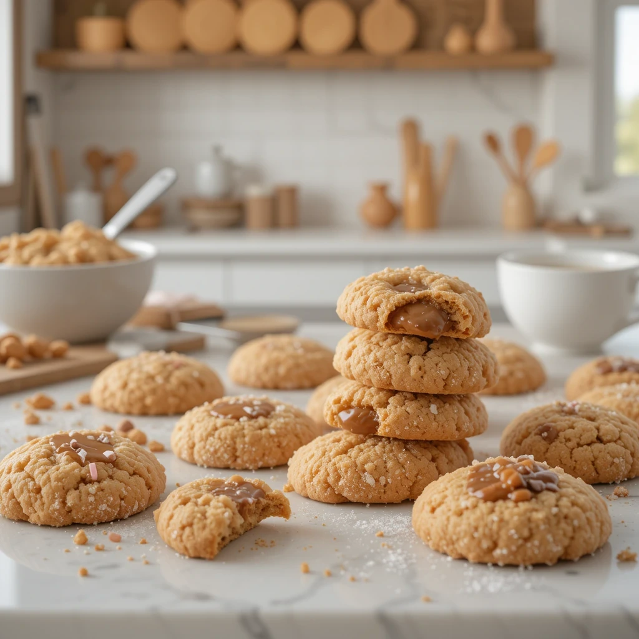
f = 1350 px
For the terracotta vase @ column 377, row 207, the width is 0.11 m.
The terracotta vase @ column 377, row 207 has a depth from the camera of 4.22 m.
The wooden shelf is at a depth of 4.11 m.
